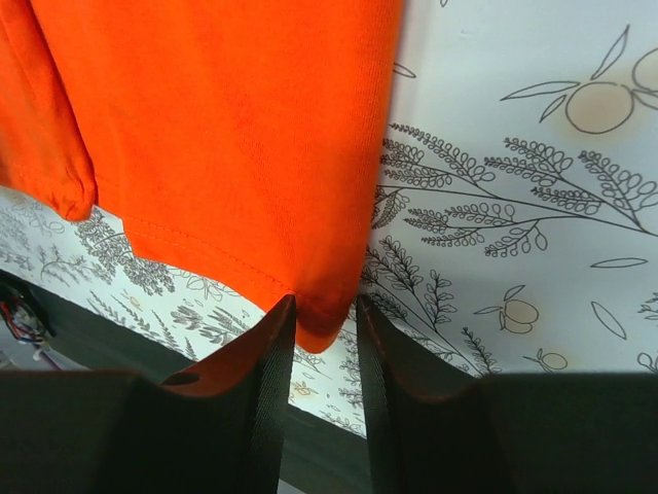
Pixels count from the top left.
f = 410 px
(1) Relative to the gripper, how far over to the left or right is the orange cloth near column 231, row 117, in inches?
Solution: left 1.2 inches
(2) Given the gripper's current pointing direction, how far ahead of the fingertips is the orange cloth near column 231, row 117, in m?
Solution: about 0.031 metres
